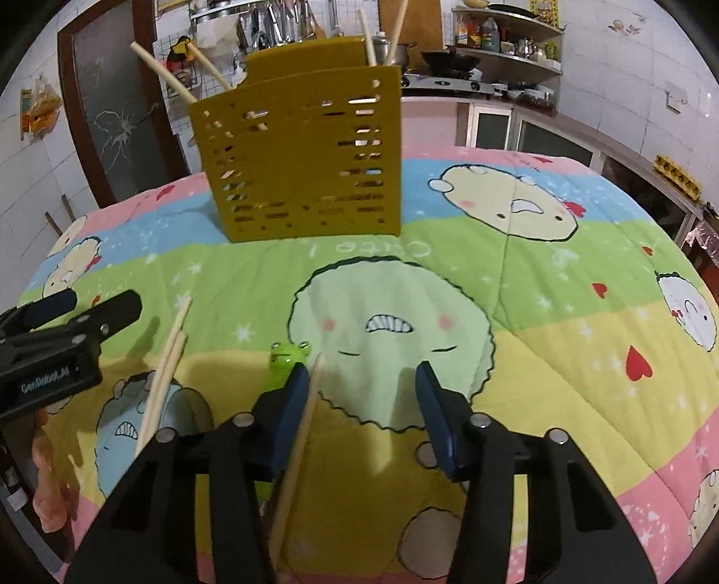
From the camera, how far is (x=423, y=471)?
9.8 centimetres

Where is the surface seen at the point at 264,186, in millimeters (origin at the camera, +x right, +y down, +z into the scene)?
(-73, -82, 190)

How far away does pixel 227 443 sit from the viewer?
0.064 metres

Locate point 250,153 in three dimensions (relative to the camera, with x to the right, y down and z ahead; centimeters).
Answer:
(-7.9, -10.2, 17.0)

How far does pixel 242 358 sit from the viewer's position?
0.464 feet

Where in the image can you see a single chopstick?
(300, 440)

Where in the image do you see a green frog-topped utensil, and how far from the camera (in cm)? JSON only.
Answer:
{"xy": [282, 363], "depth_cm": 13.1}

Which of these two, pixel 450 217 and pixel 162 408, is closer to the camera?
pixel 162 408

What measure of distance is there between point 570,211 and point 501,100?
1416mm

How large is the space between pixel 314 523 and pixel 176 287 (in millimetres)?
193

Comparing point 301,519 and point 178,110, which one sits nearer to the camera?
point 301,519

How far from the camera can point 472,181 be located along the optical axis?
25.8 centimetres

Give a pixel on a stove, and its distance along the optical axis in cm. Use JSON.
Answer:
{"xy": [450, 85], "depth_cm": 96.3}

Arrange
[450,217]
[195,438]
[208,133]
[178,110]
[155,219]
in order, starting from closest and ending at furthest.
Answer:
[195,438], [208,133], [450,217], [155,219], [178,110]

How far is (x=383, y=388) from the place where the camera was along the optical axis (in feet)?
0.414

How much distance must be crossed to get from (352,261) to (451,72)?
1.444m

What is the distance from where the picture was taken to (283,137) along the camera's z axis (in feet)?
0.533

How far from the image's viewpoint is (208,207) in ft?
0.878

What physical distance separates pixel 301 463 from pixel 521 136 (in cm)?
163.8

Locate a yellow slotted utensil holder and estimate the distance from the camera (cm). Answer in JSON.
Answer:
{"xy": [300, 158], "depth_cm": 17.5}

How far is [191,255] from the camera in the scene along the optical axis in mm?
213
